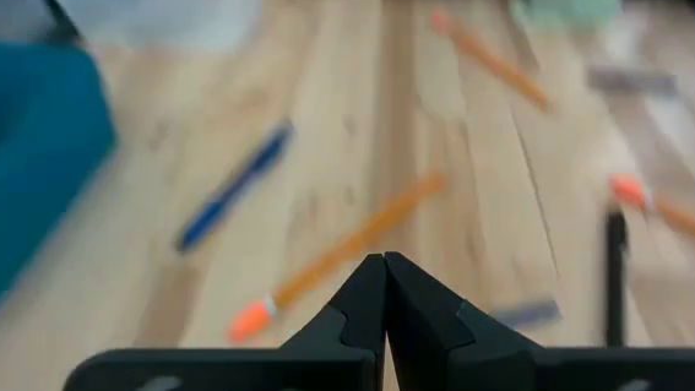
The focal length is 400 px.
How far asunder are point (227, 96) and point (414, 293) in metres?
0.33

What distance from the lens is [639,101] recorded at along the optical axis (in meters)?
0.39

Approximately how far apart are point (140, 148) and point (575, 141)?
360 millimetres

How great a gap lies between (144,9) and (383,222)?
1.030 feet

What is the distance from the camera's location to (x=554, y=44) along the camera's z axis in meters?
0.45

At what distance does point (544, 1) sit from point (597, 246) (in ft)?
1.18

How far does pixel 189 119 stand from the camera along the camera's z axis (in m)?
0.34

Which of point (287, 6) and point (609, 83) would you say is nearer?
point (609, 83)

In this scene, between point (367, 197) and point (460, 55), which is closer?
point (367, 197)

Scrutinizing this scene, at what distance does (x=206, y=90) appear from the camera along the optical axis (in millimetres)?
366

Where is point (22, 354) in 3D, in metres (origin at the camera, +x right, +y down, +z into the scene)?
(-0.169, 0.083, 0.202)

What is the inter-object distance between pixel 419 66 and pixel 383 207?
0.644ft

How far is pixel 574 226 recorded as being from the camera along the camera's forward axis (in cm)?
27.8

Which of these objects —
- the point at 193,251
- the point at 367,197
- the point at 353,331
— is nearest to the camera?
the point at 353,331

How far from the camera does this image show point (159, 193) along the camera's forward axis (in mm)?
281

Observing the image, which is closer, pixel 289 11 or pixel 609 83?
pixel 609 83

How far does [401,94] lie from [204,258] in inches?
9.12

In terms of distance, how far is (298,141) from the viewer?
32.4 centimetres

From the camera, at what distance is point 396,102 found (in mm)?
367

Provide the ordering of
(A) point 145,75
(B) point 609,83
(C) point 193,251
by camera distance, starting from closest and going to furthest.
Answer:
(C) point 193,251
(A) point 145,75
(B) point 609,83

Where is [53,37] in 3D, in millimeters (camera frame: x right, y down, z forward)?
(-297, -159, 396)

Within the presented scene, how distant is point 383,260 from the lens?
0.10m

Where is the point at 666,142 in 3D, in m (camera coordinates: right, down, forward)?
(0.278, -0.046, 0.345)
